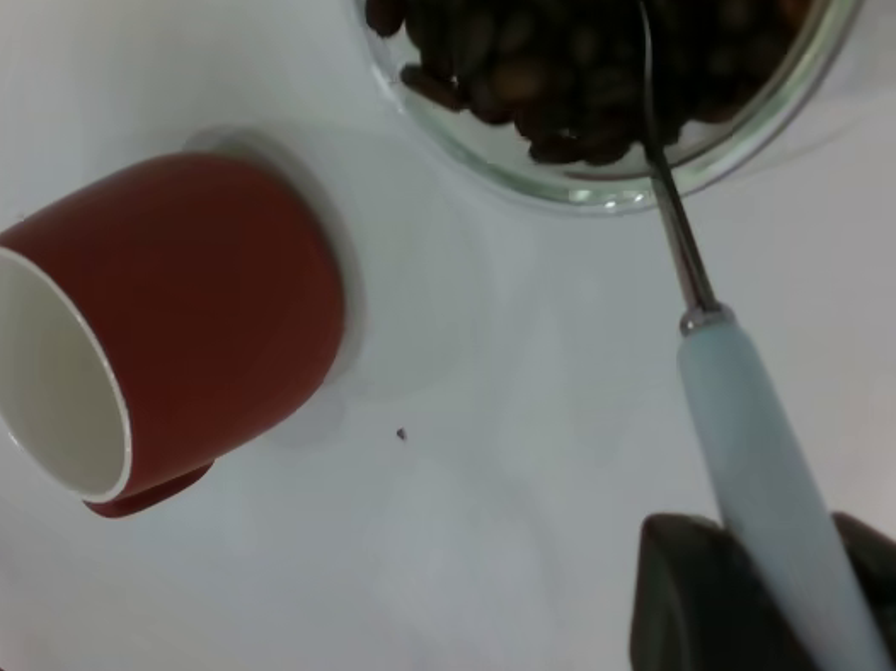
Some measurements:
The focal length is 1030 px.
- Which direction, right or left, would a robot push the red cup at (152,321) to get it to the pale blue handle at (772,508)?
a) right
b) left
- a
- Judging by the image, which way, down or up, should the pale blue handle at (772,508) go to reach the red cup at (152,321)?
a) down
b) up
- b
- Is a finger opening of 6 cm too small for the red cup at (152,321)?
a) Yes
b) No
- a
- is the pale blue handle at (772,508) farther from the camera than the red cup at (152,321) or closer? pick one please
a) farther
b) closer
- b
